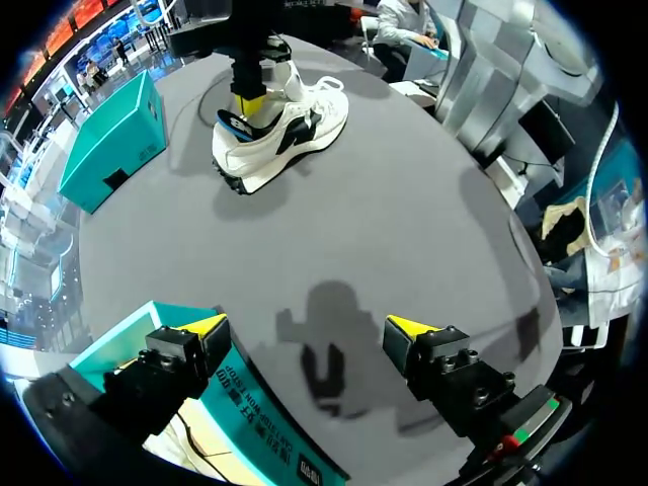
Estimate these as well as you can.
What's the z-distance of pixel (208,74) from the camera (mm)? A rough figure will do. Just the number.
503

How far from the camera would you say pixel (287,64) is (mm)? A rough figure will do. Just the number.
215

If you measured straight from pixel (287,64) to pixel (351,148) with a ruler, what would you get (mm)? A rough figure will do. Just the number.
202

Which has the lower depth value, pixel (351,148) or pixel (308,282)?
pixel (308,282)

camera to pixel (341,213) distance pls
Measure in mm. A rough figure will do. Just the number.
329

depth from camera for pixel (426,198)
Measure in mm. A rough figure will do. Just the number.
341

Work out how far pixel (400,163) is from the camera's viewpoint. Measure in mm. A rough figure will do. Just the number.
365

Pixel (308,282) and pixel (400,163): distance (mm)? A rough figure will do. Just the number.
276

